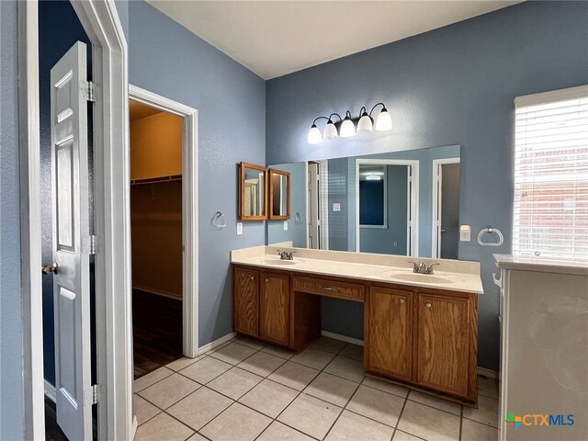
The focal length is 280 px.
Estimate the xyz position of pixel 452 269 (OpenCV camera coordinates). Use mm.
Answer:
(1272, 395, 2266)

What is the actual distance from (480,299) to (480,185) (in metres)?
0.88

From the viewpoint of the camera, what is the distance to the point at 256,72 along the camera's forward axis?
305cm

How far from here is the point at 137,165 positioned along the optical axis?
4.37m

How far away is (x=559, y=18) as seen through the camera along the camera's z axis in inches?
74.4

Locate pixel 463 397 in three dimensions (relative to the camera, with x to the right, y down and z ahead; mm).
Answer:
(1079, 1126, 1797)

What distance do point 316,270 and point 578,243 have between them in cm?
176

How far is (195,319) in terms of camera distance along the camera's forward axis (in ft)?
8.10

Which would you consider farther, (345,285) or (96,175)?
(345,285)

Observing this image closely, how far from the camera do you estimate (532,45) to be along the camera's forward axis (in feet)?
6.47

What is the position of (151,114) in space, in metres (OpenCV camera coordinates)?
(-2.05, -1.53, 4.06)

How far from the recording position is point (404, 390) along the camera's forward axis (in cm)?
200

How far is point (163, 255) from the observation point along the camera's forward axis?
412cm

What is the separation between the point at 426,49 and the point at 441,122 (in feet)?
2.10

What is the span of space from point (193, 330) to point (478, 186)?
2604mm

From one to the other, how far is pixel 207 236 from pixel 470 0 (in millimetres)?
2710

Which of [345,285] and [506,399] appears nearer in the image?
[506,399]

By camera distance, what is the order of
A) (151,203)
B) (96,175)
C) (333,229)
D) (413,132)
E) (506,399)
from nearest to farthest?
(506,399) < (96,175) < (413,132) < (333,229) < (151,203)

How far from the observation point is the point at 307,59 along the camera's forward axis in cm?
278

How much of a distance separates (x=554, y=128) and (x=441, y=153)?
69 centimetres

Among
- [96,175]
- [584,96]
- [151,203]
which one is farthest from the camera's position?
[151,203]

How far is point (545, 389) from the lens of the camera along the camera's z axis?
1.10 m

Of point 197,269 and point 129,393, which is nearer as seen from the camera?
point 129,393
